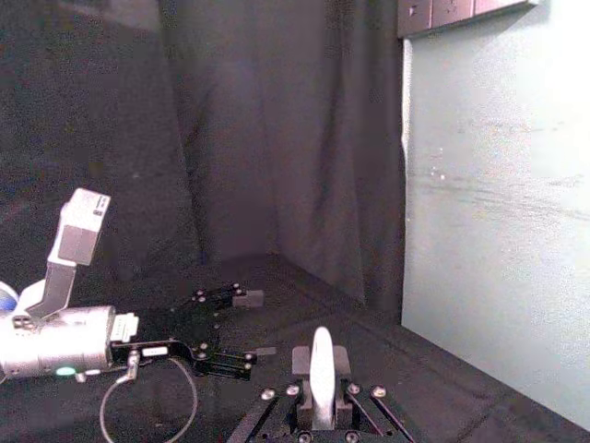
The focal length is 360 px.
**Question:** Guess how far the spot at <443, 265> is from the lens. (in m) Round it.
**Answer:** 0.82 m.

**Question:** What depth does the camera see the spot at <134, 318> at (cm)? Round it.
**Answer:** 35 cm.

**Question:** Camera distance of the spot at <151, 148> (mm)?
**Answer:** 716 mm.

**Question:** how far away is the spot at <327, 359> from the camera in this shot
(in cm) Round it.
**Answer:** 14 cm.

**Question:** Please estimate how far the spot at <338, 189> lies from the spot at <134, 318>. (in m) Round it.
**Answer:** 0.61 m.

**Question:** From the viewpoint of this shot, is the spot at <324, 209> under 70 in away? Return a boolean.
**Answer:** True

